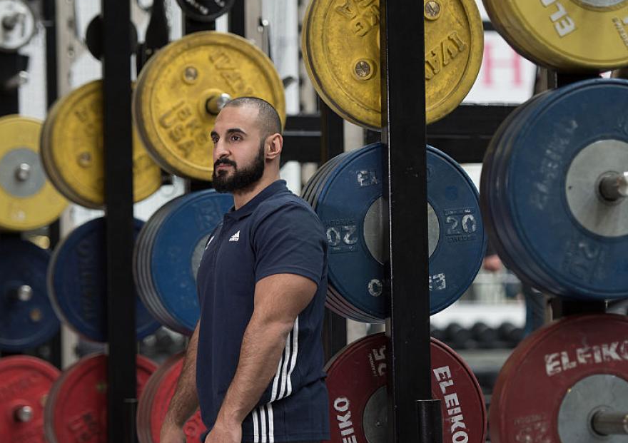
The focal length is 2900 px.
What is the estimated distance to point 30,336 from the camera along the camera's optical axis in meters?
13.9

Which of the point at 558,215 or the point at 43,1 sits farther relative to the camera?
the point at 43,1

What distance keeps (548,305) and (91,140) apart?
125 inches

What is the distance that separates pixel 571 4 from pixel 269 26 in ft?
16.6

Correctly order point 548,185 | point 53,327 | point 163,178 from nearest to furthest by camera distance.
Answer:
point 548,185 → point 163,178 → point 53,327

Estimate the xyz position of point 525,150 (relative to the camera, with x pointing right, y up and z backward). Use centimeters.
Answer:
(45, 15, -615)

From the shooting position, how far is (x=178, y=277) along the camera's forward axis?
32.6 feet

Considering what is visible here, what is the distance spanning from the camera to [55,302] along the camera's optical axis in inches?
444

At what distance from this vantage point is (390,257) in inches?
289

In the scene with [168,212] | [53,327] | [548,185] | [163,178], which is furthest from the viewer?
[53,327]

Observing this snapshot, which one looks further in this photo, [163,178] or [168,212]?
[163,178]

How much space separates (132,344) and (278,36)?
284 inches

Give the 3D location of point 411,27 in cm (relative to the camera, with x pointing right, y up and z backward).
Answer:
(25, 50, -745)

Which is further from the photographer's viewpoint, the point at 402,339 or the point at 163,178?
the point at 163,178

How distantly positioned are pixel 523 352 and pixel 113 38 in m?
5.18

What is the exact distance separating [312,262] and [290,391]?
31 cm

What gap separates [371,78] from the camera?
7.70 metres

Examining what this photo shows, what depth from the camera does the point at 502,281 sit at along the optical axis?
1110 inches

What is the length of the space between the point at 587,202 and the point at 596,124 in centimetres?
17

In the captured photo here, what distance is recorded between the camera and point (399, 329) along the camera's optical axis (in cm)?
728

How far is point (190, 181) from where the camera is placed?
1021 cm

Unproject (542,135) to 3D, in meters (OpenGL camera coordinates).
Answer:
(0.49, 0.18, -6.18)

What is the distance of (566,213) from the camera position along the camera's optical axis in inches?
243
